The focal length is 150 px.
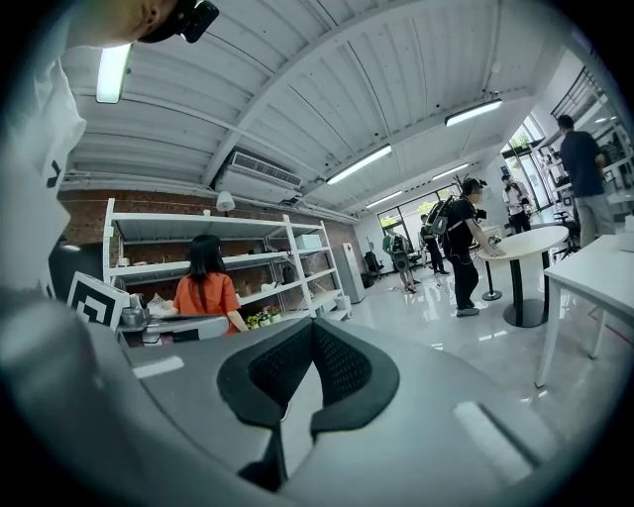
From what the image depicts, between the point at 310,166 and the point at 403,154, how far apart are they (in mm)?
2104

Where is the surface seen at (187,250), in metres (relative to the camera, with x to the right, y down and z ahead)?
(-1.533, 0.002, 1.468)

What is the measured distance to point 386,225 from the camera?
17.276 ft

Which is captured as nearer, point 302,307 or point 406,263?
point 302,307

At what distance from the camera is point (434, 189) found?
13.670ft

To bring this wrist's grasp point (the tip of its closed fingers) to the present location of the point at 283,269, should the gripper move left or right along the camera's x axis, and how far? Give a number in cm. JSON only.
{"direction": "left", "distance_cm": 42.6}

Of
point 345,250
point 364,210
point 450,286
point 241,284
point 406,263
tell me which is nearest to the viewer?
point 241,284

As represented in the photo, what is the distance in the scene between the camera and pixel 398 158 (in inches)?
112.03

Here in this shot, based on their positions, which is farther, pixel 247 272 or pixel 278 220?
pixel 278 220

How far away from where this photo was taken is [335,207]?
4849 millimetres

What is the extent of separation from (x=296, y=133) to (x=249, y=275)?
6.960 feet

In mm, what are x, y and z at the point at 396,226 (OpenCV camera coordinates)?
(2900, -860, 5075)

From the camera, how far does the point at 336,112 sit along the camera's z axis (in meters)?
1.531

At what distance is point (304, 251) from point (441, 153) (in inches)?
163.23

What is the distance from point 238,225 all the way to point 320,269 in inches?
91.70

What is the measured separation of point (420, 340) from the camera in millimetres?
1314

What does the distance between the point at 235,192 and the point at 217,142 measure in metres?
0.799

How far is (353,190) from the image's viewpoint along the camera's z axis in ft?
13.253

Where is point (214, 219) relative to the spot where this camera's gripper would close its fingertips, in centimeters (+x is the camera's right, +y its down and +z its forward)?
(-100.5, -35.5, 120.1)

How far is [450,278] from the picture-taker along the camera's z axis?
102.94 inches

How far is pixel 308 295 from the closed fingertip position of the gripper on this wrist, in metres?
1.979

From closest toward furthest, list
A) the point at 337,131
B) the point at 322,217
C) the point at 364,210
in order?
1. the point at 337,131
2. the point at 322,217
3. the point at 364,210

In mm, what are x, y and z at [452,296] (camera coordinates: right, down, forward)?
(2182, 755, 1893)

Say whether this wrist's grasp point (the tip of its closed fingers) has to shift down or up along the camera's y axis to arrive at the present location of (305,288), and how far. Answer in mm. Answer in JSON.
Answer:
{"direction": "down", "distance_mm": 473}

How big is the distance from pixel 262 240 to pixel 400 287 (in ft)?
11.209

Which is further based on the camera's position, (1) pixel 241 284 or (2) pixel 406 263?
(2) pixel 406 263

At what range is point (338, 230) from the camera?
5111 millimetres
